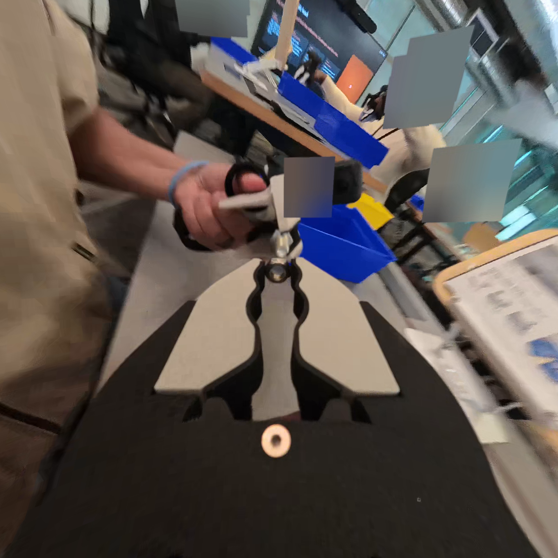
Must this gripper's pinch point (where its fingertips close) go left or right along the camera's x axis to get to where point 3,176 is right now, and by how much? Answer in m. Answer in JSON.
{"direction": "left", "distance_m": 0.193}

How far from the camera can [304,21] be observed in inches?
112.47

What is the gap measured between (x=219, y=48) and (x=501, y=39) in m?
5.081

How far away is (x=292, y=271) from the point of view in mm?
125

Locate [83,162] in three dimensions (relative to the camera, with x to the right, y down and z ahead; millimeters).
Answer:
(-256, -153, 307)

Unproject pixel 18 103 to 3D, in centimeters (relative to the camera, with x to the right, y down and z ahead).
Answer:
(-19.7, -13.2, 17.7)

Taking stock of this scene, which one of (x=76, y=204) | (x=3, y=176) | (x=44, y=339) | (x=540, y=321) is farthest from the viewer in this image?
(x=540, y=321)

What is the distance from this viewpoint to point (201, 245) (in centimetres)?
26.0

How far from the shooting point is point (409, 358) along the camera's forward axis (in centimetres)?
7.1

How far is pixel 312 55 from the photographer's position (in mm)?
1326

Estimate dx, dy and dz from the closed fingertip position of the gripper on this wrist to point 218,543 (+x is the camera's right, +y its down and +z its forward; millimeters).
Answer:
(-9, 51, -106)

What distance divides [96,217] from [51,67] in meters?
0.607

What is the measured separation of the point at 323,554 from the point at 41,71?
1.112 feet

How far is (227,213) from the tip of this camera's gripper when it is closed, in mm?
102

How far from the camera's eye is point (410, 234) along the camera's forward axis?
9.591 ft

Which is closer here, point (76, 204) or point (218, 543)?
point (218, 543)

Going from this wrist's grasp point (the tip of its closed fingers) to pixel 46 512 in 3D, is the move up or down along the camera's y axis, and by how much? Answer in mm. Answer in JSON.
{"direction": "down", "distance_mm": 52}

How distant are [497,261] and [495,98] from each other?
6.856 metres

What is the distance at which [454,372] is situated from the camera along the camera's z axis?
512mm

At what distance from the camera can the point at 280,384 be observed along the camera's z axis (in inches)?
11.17

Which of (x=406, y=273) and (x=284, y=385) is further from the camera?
(x=406, y=273)

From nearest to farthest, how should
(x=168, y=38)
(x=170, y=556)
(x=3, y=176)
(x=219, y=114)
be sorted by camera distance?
1. (x=170, y=556)
2. (x=3, y=176)
3. (x=219, y=114)
4. (x=168, y=38)

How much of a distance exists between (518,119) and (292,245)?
6.977 meters

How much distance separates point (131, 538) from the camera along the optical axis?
3.8cm

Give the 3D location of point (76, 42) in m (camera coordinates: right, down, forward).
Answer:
(-0.217, -0.254, 0.251)

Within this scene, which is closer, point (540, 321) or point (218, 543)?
point (218, 543)

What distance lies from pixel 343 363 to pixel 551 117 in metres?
6.751
